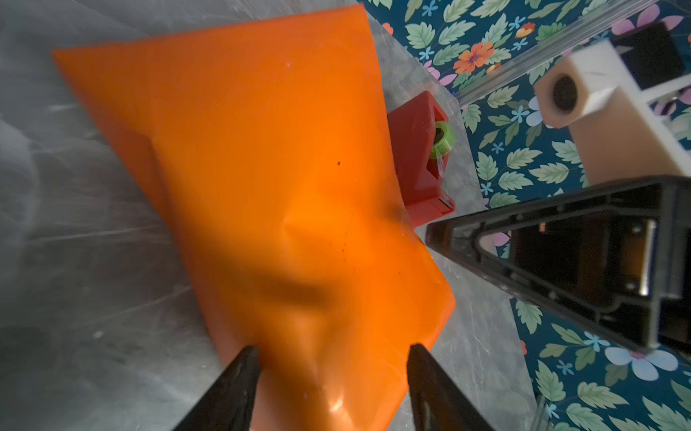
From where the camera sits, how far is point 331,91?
127 mm

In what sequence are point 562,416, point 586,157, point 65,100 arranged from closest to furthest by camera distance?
point 65,100 < point 586,157 < point 562,416

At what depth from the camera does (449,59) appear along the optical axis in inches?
23.03

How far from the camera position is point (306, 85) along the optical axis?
0.12 metres

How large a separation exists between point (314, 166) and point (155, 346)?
0.12m

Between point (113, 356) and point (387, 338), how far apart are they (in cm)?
13.2

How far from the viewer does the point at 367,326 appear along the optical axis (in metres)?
0.12

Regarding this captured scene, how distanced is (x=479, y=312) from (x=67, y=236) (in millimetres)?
507

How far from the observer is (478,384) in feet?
1.22

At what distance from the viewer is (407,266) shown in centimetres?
15.2

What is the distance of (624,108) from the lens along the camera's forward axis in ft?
0.41

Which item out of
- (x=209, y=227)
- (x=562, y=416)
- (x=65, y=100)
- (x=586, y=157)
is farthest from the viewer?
(x=562, y=416)

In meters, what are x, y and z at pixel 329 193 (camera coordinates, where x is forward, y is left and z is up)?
(0.118, 0.008, 0.010)

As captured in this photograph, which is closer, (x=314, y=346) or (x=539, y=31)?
(x=314, y=346)

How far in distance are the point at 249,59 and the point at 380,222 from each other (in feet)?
0.32

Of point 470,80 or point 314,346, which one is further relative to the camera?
point 470,80

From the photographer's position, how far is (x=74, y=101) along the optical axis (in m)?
0.13

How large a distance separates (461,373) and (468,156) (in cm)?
46.6

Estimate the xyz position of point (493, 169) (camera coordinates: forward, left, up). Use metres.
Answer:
(0.673, -0.390, 0.115)

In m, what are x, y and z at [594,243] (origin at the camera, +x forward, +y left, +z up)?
(0.111, -0.107, -0.011)

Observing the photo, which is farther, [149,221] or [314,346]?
[149,221]

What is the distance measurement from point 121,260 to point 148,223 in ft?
0.07

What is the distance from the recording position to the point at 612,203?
0.11 meters
